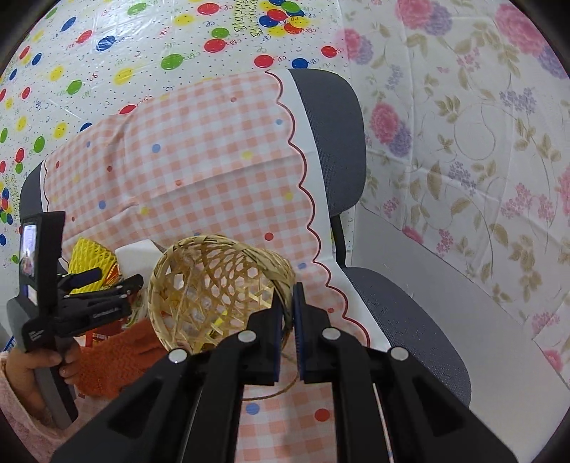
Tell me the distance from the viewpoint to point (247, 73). 28.7cm
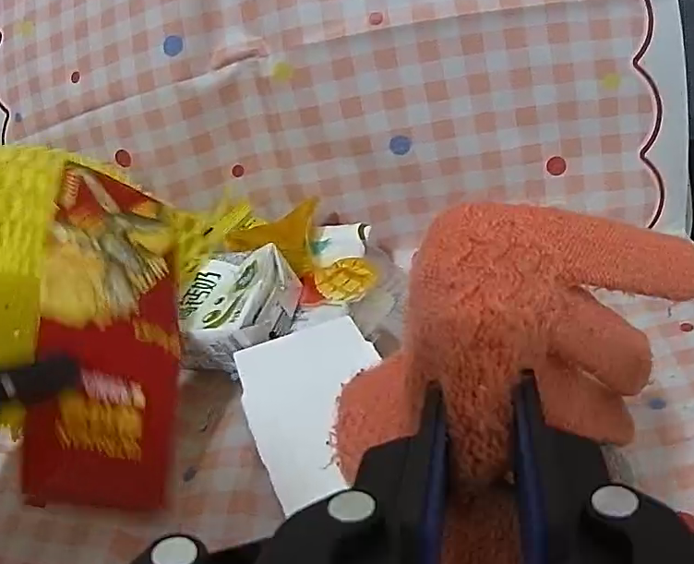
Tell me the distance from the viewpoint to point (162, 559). 7.0cm
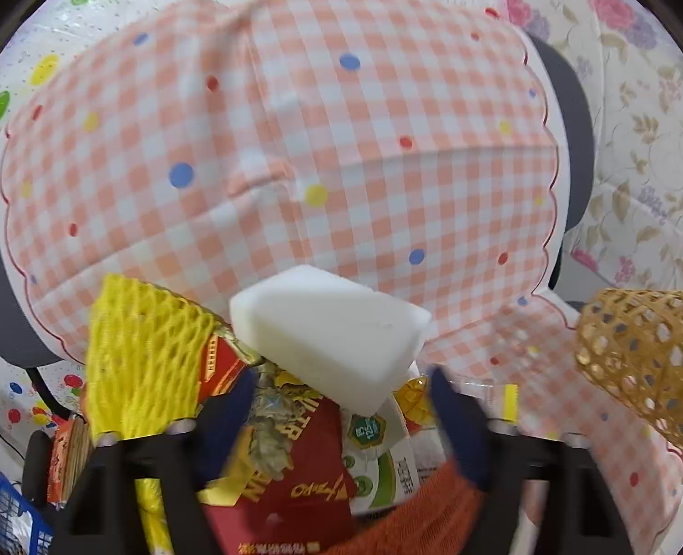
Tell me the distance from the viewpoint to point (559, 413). 17.3cm
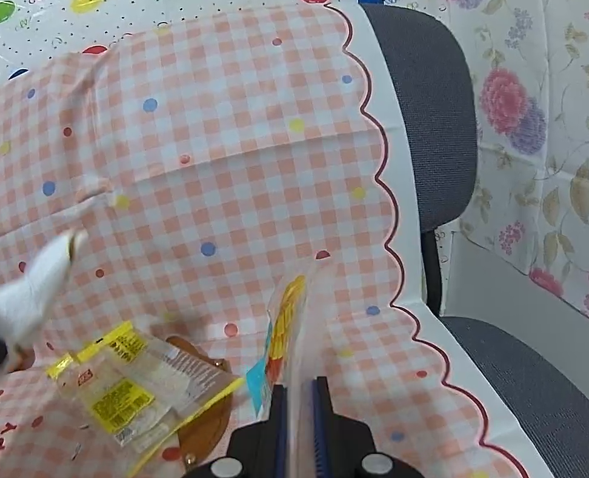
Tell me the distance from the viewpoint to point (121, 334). 37.0cm
